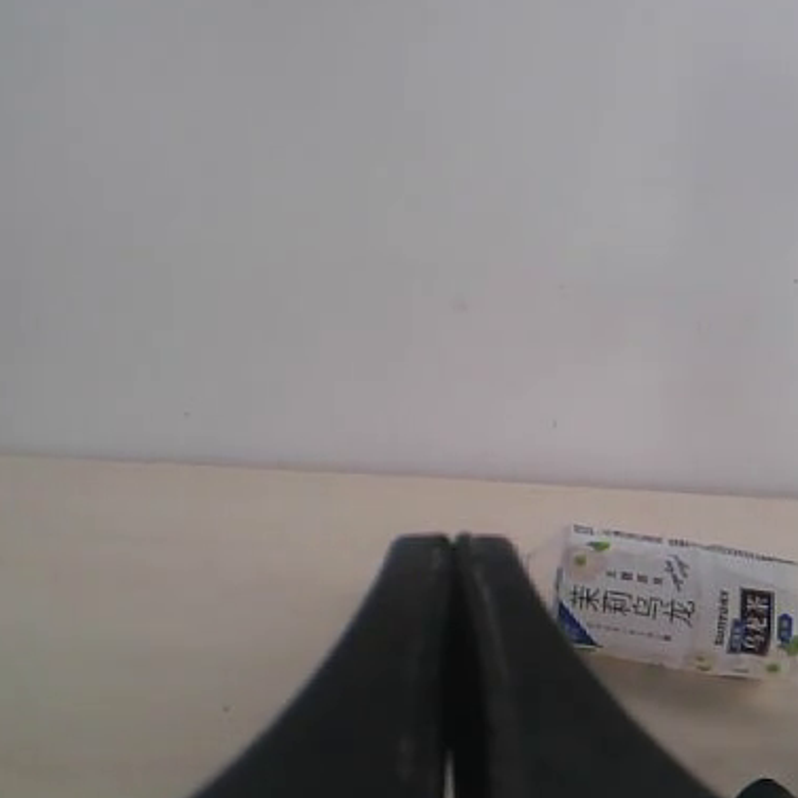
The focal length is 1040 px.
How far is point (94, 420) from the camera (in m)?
0.689
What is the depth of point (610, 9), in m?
0.642
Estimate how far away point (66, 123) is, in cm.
62.7
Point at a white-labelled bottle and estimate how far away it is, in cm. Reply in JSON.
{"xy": [731, 621], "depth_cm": 50.1}
